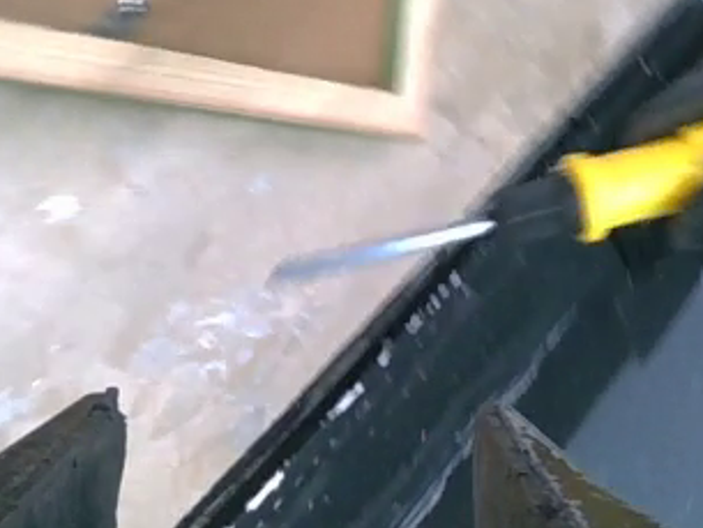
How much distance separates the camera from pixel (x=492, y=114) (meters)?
0.400 meters
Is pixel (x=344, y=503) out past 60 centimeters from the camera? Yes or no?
no
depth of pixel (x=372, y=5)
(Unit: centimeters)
34.1 centimeters
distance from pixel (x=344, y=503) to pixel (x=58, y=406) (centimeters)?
12.7 centimeters
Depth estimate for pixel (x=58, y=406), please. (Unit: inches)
11.5 inches
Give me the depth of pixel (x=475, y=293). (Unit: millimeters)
409 millimeters
